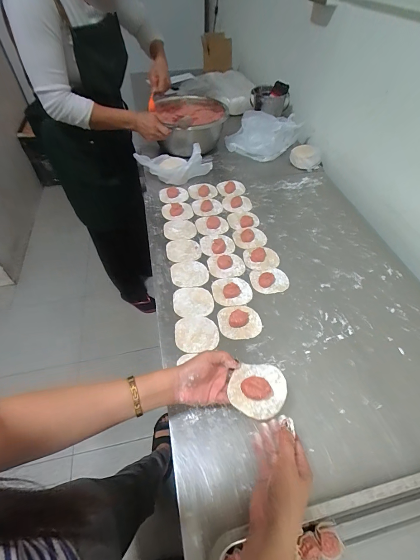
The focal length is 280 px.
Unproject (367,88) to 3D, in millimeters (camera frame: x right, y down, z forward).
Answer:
(578, -702, 1039)

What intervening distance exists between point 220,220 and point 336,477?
610 mm

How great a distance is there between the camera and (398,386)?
0.506 m

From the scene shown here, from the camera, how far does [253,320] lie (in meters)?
0.588

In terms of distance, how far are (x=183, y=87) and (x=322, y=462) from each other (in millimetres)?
1405

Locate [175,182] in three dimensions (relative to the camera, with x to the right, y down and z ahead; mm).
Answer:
(-108, -311, 899)

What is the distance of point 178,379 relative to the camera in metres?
0.410

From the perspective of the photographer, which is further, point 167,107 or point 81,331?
point 81,331

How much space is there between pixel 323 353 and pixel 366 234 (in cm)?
37.0

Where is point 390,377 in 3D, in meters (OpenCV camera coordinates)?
(0.328, 0.177, 0.516)

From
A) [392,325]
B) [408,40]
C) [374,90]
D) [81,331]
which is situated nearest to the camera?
[392,325]

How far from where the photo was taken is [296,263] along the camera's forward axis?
0.700m

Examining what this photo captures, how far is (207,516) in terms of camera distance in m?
0.392

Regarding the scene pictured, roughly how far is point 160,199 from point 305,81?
2.436ft

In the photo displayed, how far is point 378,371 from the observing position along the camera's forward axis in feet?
1.719

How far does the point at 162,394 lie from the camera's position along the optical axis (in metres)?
0.404

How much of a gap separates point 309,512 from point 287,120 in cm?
112.1

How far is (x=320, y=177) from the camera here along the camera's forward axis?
0.916m

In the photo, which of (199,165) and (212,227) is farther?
(199,165)

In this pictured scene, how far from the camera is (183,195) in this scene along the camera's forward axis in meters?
0.862

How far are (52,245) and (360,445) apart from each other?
6.327 feet

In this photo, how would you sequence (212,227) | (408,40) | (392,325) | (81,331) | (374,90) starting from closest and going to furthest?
1. (392,325)
2. (212,227)
3. (408,40)
4. (374,90)
5. (81,331)

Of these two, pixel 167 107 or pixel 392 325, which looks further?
pixel 167 107
